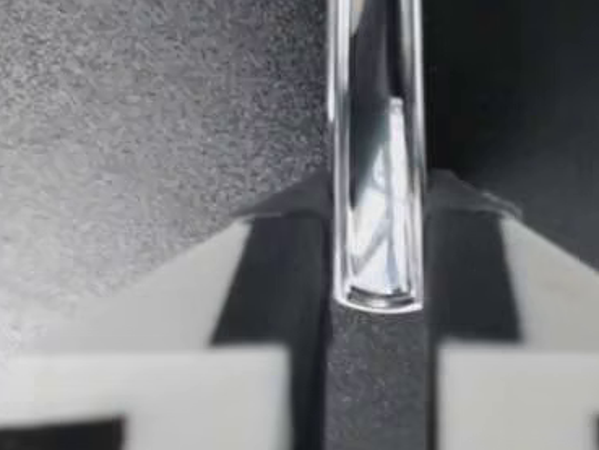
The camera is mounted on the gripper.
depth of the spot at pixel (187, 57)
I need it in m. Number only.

0.153

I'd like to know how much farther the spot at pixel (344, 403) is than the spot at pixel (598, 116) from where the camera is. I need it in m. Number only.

0.040

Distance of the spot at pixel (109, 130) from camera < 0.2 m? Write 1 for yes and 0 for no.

1

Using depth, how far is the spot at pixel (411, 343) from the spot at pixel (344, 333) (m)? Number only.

0.012

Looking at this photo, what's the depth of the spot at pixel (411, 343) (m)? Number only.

0.177

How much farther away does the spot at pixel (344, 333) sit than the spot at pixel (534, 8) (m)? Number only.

0.038

